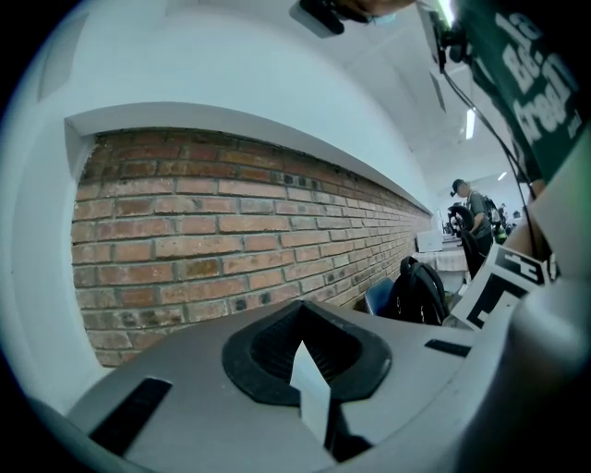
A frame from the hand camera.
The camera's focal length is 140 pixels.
The depth offset of point (340, 216) relative to point (244, 304) is 0.29 meters.
Point (204, 182) sits 0.35 meters from the camera.
The distance from the camera to point (186, 179) is 0.33 meters.
From the viewpoint of this photo, point (226, 292) is 0.35 meters away.
